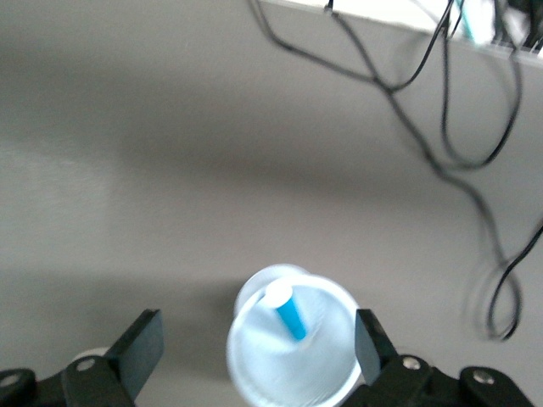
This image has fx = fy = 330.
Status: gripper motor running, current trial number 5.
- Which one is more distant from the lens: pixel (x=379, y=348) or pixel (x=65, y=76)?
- pixel (x=65, y=76)
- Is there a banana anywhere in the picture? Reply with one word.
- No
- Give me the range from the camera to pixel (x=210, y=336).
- 29.7 centimeters
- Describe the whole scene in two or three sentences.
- A pale grey surface fills most of the view, with black cables looping across the upper right. At the bottom, a white, round container with a blue and white stick-like object sits between two dark gripper jaws. Soft shadows fall across the surface, and a bright area is visible at the top right corner.
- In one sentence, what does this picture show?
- A robot gripper's two dark jaws are positioned near a white cup-like container with a blue and white object in it, on a pale surface with black cables.
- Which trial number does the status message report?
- Trial number 5
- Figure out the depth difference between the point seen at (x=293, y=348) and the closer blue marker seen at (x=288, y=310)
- 7.7 centimeters
